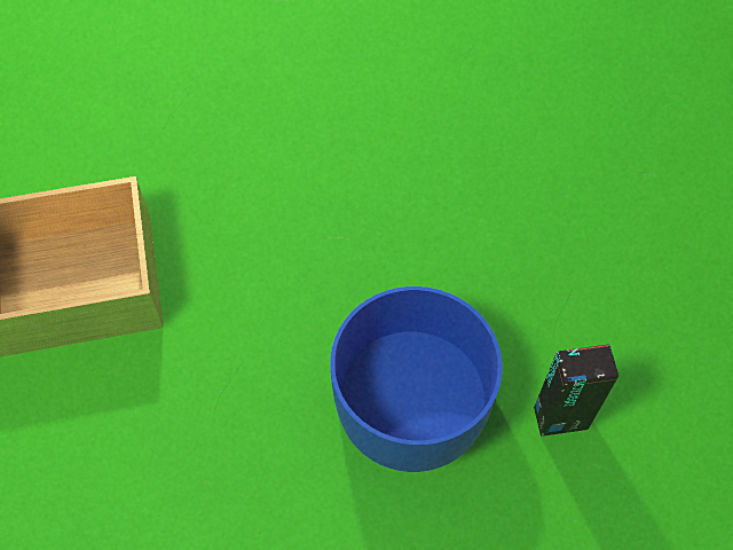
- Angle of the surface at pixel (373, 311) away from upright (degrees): 1
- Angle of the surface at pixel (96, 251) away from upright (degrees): 90
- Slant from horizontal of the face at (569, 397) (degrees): 90
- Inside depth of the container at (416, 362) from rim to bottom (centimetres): 7.4
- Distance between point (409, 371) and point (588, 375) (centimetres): 17.7
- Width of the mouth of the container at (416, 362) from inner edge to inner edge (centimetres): 12.9
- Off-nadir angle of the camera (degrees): 28
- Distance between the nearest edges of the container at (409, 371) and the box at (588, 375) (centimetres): 3.6
